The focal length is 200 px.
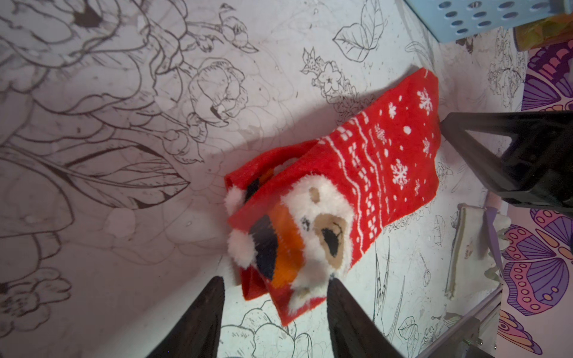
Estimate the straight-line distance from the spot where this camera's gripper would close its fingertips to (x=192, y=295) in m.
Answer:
0.045

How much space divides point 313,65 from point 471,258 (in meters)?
0.400

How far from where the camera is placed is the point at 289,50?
123 mm

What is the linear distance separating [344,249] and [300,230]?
31 millimetres

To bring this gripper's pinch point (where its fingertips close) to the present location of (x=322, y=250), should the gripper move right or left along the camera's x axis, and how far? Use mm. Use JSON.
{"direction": "right", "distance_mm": 22}

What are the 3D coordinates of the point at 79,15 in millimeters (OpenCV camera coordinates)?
(-73, -56, 74)

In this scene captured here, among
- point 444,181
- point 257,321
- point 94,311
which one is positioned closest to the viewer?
point 94,311

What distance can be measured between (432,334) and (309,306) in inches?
12.01

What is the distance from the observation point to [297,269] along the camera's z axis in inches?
3.66

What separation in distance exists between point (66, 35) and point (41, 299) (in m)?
0.092

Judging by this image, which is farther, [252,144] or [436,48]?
[436,48]

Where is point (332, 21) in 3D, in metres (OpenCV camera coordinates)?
(0.039, -0.100, 0.139)

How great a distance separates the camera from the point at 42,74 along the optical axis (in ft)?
0.231

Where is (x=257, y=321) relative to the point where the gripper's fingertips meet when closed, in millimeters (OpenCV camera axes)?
(-12, 35, 31)

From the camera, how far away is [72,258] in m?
0.078

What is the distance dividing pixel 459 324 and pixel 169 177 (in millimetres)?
485

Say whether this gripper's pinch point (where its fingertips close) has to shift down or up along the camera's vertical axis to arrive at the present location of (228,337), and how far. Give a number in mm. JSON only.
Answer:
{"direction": "down", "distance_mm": 38}

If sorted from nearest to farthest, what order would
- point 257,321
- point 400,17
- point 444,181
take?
1. point 257,321
2. point 400,17
3. point 444,181

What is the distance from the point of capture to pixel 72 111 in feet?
0.246

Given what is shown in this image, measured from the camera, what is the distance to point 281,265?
0.091 metres

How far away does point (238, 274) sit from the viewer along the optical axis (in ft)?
0.381

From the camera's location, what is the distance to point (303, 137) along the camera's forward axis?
0.438 feet

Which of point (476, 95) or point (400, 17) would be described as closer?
point (400, 17)

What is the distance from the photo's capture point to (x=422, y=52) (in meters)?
0.206

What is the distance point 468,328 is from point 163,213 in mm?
505

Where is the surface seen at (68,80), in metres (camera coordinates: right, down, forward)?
(-0.077, -0.033, 0.074)

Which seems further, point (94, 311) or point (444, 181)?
point (444, 181)
